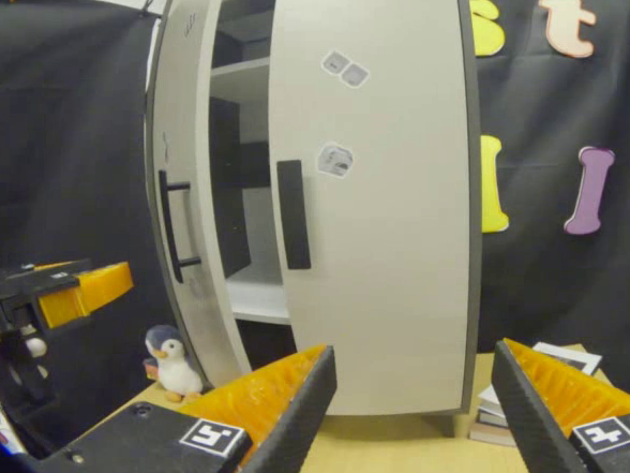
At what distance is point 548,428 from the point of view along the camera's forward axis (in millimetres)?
65

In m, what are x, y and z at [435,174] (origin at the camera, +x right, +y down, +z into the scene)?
(0.145, -0.086, 0.392)

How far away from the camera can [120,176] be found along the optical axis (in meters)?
1.111

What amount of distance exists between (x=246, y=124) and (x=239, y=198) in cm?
18.7

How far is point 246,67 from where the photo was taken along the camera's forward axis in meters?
0.471

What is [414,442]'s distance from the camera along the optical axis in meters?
0.528

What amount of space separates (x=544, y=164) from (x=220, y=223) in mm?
859

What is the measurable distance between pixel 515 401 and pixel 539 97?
0.993 m

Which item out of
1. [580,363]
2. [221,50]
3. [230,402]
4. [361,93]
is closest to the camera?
[230,402]

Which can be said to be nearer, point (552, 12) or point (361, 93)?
point (361, 93)

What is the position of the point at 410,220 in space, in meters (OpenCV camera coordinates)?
(0.118, -0.022, 0.413)

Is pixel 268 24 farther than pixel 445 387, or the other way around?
pixel 268 24

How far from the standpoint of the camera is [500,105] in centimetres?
79.5

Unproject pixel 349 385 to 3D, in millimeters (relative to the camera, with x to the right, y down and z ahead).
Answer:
(42, 272, 506)

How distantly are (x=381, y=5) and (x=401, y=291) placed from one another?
0.441 metres

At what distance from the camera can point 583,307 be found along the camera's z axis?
814 millimetres

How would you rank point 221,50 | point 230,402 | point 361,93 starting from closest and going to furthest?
point 230,402, point 361,93, point 221,50

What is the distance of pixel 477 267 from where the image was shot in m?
0.409

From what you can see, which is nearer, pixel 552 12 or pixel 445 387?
pixel 445 387

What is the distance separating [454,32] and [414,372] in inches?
21.77

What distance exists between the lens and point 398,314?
1.479 ft

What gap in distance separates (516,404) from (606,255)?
102.9 centimetres

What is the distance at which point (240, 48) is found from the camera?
68.6 cm
